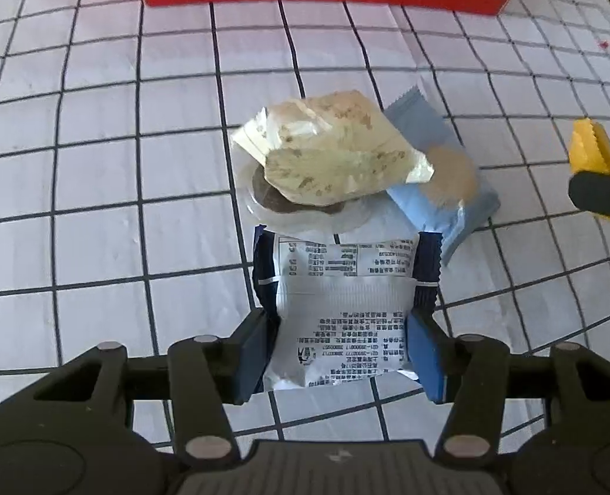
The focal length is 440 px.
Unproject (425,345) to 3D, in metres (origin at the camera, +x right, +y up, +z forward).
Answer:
(0.032, -0.027, 0.114)

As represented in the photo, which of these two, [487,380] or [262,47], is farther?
[262,47]

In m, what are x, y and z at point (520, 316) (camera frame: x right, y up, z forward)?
(0.119, -0.041, 0.223)

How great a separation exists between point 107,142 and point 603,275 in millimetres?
313

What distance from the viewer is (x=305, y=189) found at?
16.4 centimetres

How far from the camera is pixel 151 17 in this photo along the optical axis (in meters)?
0.24

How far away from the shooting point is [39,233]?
188 mm

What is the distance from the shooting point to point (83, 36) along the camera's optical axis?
227 mm

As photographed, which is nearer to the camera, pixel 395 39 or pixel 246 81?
pixel 246 81

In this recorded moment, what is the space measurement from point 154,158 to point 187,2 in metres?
0.12

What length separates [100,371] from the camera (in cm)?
8.4

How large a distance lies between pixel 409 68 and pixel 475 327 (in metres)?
0.17

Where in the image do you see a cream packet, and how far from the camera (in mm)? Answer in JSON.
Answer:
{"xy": [337, 160], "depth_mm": 159}

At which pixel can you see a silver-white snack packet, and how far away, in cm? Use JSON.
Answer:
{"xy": [343, 309], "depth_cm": 14.2}

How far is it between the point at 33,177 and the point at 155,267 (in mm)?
84

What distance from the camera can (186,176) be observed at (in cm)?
21.2

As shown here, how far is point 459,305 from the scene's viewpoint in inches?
8.59

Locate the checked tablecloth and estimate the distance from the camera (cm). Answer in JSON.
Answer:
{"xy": [49, 174], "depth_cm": 19.8}

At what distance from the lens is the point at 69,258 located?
7.41 inches

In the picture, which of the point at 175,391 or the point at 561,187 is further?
the point at 561,187
